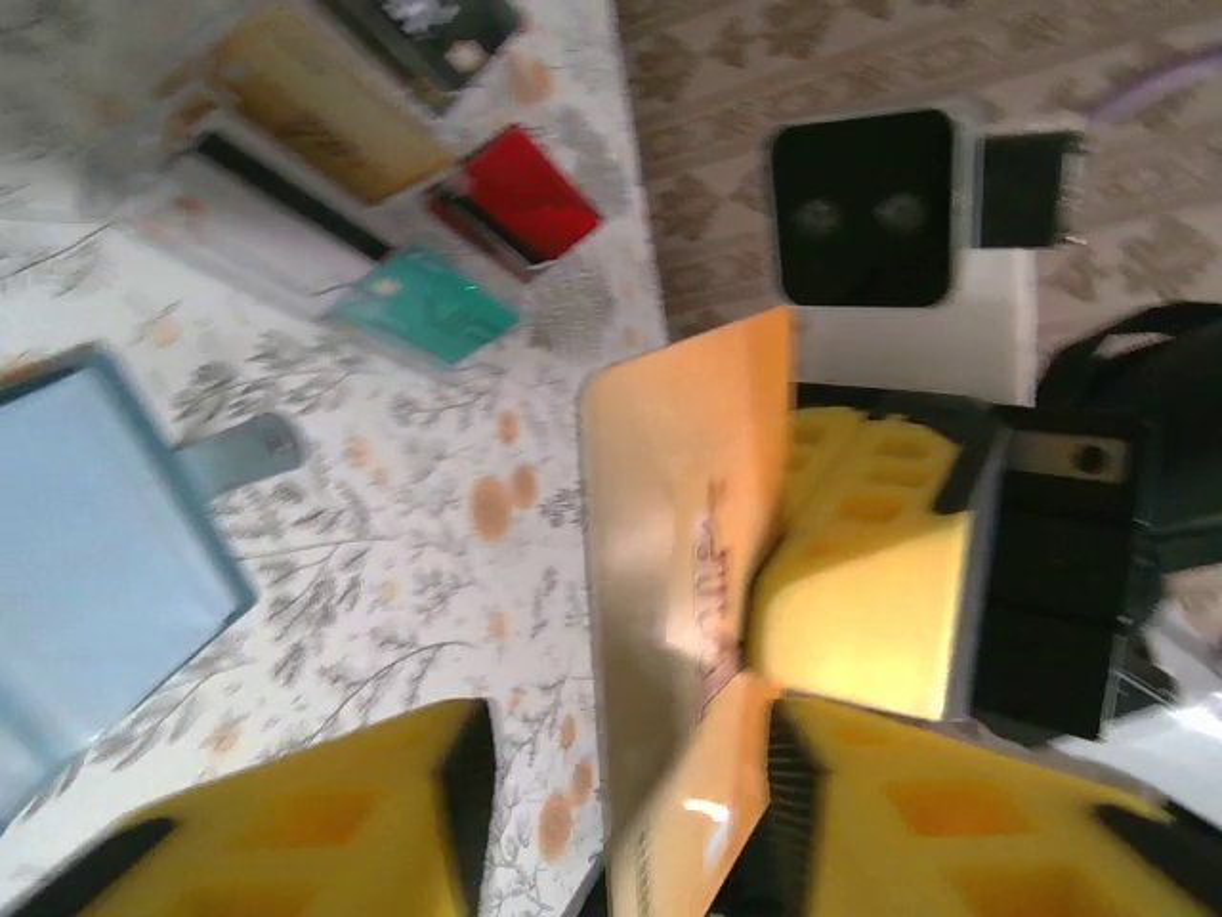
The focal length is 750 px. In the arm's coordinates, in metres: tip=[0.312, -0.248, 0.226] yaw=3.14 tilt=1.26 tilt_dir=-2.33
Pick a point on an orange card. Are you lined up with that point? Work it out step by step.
Orange card: at (678, 554)
Going straight down, the gripper lands at: (631, 732)
Error right in the picture: about -0.008 m, ignoring height (the point only appears right of the landing spot because of the viewpoint)
Error up in the picture: about 0.021 m
Picture right, in the arm's axes = (cos(yaw), sin(yaw)) = (cos(3.14), sin(3.14)) = (-1.000, 0.002)
Picture up, in the arm's axes = (-sin(yaw), cos(yaw)) = (-0.002, -1.000)
Move = error right * picture right + error up * picture up = -0.008 * (-1.000, 0.002) + 0.021 * (-0.002, -1.000) = (0.008, -0.021) m
Goal = tip + move = (0.312, -0.248) + (0.008, -0.021) = (0.320, -0.269) m
Distance to move = sqrt(0.008^2 + (-0.021)^2) = 0.022 m
Lined up (within 0.02 m)? 0.022 >= 0.02, so no
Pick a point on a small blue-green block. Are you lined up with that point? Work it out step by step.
Small blue-green block: at (424, 306)
Going straight down, the gripper lands at: (631, 732)
Error right in the picture: about 0.150 m, ignoring height (the point only appears left of the landing spot because of the viewpoint)
Error up in the picture: about 0.181 m
Picture right, in the arm's axes = (cos(yaw), sin(yaw)) = (cos(3.14), sin(3.14)) = (-1.000, 0.002)
Picture up, in the arm's axes = (-sin(yaw), cos(yaw)) = (-0.002, -1.000)
Move = error right * picture right + error up * picture up = 0.150 * (-1.000, 0.002) + 0.181 * (-0.002, -1.000) = (-0.150, -0.181) m
Goal = tip + move = (0.312, -0.248) + (-0.150, -0.181) = (0.162, -0.429) m
Distance to move = sqrt((-0.150)^2 + (-0.181)^2) = 0.235 m
Lined up (within 0.02 m)? 0.235 >= 0.02, so no
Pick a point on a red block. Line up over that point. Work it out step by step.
Red block: at (527, 190)
Going straight down, the gripper lands at: (631, 732)
Error right in the picture: about 0.153 m, ignoring height (the point only appears left of the landing spot because of the viewpoint)
Error up in the picture: about 0.229 m
Picture right, in the arm's axes = (cos(yaw), sin(yaw)) = (cos(3.14), sin(3.14)) = (-1.000, 0.002)
Picture up, in the arm's axes = (-sin(yaw), cos(yaw)) = (-0.002, -1.000)
Move = error right * picture right + error up * picture up = 0.153 * (-1.000, 0.002) + 0.229 * (-0.002, -1.000) = (-0.153, -0.229) m
Goal = tip + move = (0.312, -0.248) + (-0.153, -0.229) = (0.159, -0.477) m
Distance to move = sqrt((-0.153)^2 + (-0.229)^2) = 0.275 m
Lined up to begin with (within 0.02 m)? 0.275 >= 0.02, so no
